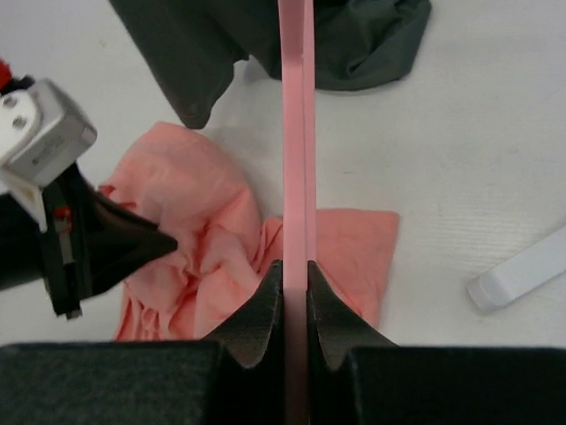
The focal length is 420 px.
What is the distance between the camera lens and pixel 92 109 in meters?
0.60

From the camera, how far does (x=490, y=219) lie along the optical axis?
1.167ft

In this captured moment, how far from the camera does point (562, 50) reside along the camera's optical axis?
360mm

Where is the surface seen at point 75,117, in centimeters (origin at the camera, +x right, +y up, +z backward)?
(-10.6, 4.8, -21.6)

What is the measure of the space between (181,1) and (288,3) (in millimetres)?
314

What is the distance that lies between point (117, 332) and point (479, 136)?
0.43m

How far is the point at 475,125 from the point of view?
0.38m

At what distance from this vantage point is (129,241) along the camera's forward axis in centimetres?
31.6

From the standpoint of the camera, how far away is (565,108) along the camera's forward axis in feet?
1.15

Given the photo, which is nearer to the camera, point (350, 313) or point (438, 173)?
point (350, 313)

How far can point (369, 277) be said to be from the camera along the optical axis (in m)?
0.38

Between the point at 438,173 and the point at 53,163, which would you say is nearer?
the point at 53,163

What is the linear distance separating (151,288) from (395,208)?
0.24m

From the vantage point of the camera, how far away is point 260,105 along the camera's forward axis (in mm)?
481

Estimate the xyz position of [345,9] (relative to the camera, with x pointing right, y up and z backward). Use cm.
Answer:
(6.1, 20.1, -40.7)

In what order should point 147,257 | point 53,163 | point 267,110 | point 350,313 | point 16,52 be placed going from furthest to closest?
point 16,52 → point 267,110 → point 147,257 → point 53,163 → point 350,313

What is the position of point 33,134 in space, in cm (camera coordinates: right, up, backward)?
(-12.1, 3.8, -20.7)

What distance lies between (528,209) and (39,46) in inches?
28.97

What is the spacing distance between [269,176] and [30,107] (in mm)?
270

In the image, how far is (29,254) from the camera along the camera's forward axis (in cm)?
25.2

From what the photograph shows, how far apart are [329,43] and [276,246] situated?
0.739 ft

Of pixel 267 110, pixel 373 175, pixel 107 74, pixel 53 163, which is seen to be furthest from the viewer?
pixel 107 74

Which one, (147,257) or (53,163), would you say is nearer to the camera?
(53,163)
